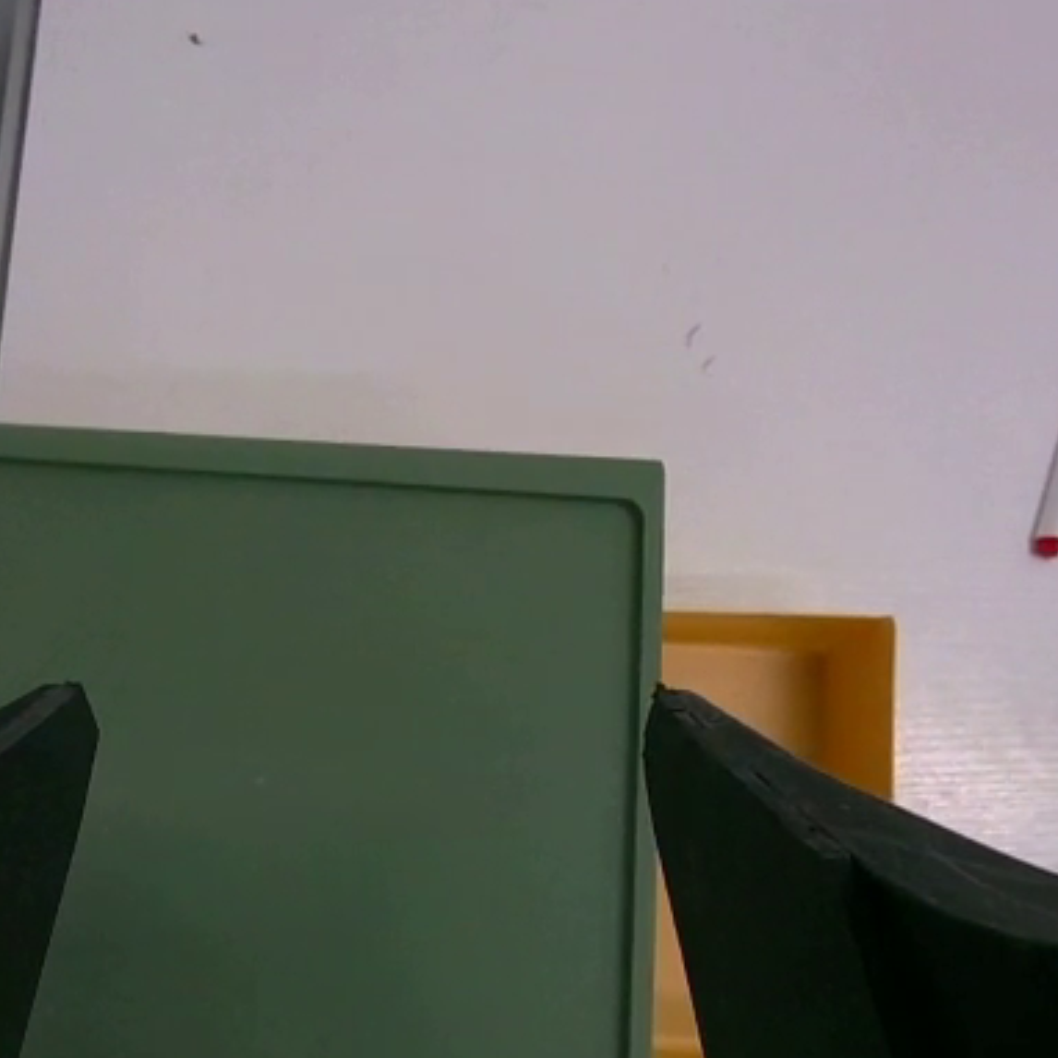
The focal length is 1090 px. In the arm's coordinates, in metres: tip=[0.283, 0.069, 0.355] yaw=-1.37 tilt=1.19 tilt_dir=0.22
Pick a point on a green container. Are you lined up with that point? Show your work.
Green container: pixel (355, 934)
Where the gripper would land if lowered straight down: (403, 808)
Offset right in the picture ≈ -0.012 m
Offset up in the picture ≈ -0.030 m
Picture right, in the arm's axes = (cos(yaw), sin(yaw)) = (cos(-1.37), sin(-1.37)) = (0.199, -0.980)
Picture up, in the arm's axes = (-sin(yaw), cos(yaw)) = (0.980, 0.199)
Move = offset right · picture right + offset up · picture up = -0.012 · (0.199, -0.980) + (-0.030) · (0.980, 0.199) = (-0.032, 0.006) m
Target = tip + move = (0.283, 0.069) + (-0.032, 0.006) = (0.251, 0.075) m
Distance to move = √((-0.032)² + 0.006²) = 0.033 m
Lined up (within 0.02 m)? 0.033 ≥ 0.02, so no
